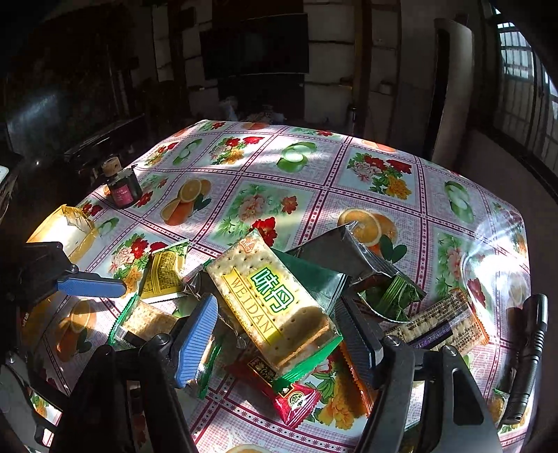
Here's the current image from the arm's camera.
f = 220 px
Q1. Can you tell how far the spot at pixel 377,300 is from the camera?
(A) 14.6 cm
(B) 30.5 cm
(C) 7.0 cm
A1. (A) 14.6 cm

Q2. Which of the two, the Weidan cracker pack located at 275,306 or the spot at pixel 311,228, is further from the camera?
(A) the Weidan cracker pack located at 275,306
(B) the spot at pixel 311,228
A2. (B) the spot at pixel 311,228

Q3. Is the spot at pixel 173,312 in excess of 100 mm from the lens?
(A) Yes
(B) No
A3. (A) Yes

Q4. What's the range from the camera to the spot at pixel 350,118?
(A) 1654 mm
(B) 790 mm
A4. (A) 1654 mm

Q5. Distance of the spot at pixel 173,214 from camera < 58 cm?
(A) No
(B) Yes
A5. (B) Yes

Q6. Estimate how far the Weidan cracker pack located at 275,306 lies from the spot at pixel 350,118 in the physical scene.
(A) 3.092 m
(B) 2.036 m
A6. (B) 2.036 m

